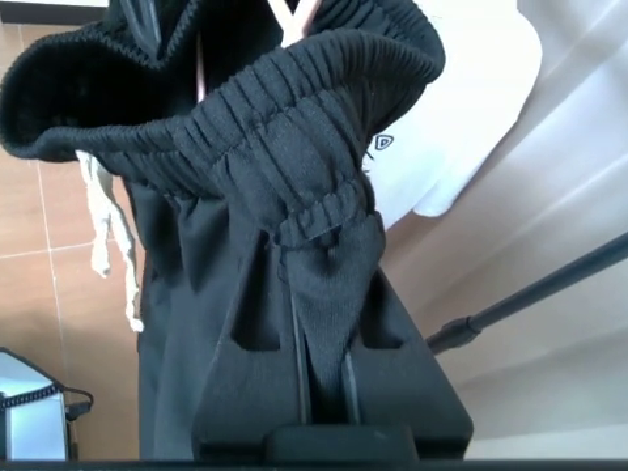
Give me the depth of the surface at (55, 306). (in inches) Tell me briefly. The distance between the lens and the surface at (55, 306) is 45.4 in.
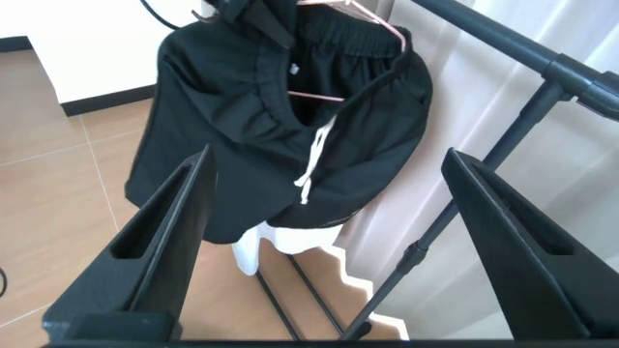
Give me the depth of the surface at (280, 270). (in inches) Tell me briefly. The distance between the lens and the surface at (280, 270) is 53.3 in.
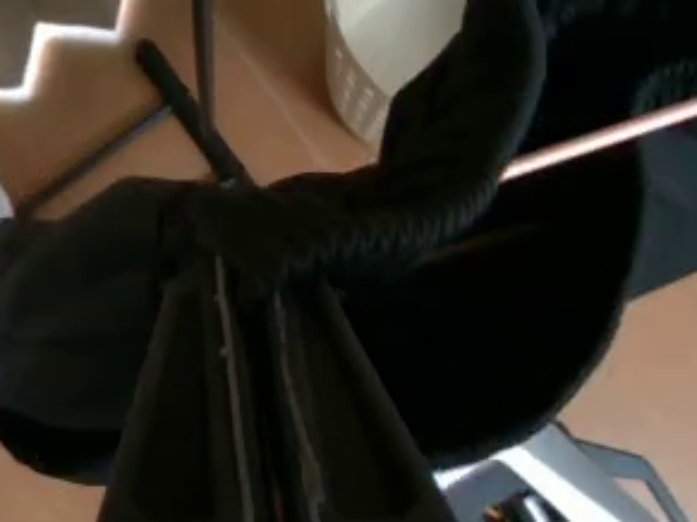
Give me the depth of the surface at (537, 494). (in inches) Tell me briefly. The distance between the lens and the surface at (537, 494) is 43.8 in.
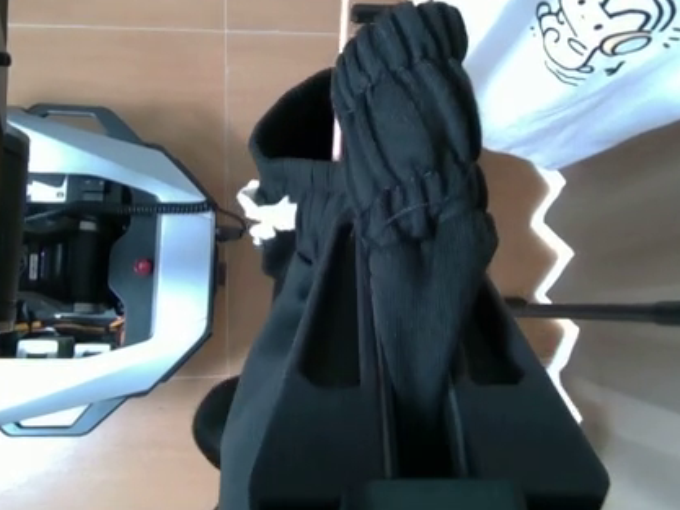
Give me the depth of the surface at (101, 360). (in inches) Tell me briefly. The distance between the lens and the surface at (101, 360) is 36.5 in.
